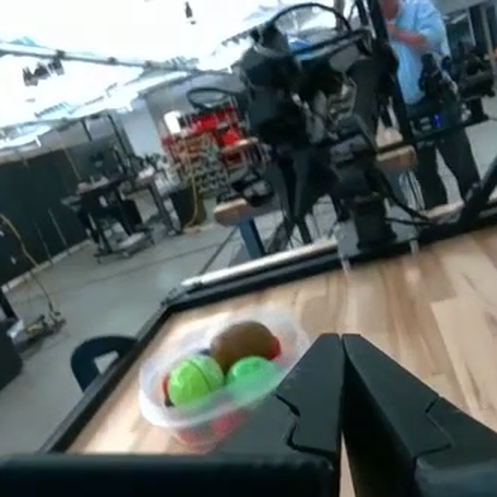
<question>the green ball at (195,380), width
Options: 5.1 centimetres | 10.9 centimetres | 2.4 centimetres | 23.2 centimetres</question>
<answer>5.1 centimetres</answer>
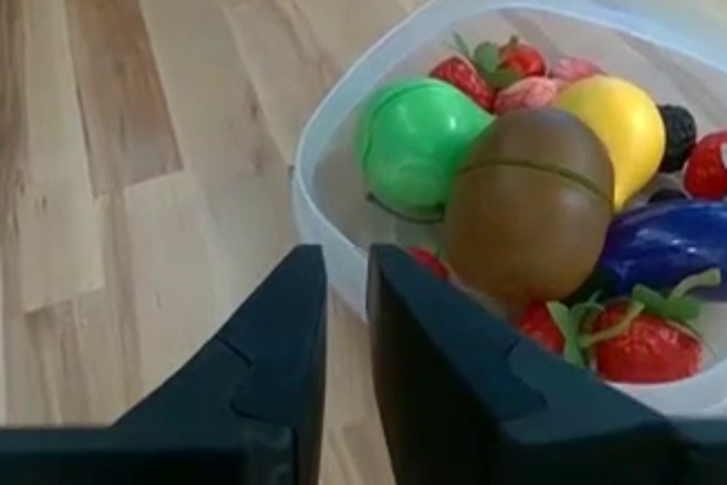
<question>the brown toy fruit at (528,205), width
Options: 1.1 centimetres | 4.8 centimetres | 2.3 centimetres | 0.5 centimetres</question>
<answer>4.8 centimetres</answer>
